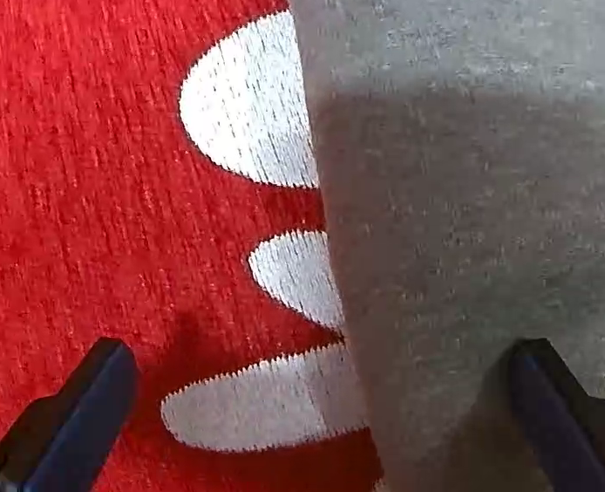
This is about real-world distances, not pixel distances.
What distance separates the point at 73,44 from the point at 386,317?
13.4 centimetres

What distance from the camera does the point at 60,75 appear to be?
15.9cm

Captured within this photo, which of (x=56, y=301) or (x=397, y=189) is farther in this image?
(x=56, y=301)

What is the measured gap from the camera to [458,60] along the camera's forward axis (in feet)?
0.369

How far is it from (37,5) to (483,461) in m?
0.197

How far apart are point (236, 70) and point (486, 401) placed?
0.379 ft

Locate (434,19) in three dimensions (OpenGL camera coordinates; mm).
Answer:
(30, 51, -113)

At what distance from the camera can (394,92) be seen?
0.113m

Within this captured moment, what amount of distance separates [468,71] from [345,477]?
0.113 meters

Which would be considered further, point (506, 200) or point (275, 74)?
point (275, 74)

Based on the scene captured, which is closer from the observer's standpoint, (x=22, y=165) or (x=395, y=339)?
(x=395, y=339)

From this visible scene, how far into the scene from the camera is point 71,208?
155 millimetres

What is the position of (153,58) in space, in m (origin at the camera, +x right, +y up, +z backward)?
(-0.048, 0.059, -0.160)

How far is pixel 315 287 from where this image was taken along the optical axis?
14.9cm

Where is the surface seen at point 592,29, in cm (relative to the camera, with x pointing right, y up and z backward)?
(7.5, 5.5, -11.7)

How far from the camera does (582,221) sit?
114 mm

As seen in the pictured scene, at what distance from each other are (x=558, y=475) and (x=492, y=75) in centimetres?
8.6

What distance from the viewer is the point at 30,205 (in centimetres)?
15.6

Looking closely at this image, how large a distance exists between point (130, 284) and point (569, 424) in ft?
0.397

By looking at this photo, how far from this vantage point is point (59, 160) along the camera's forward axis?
0.157 metres

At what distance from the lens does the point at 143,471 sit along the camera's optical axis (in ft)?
0.472
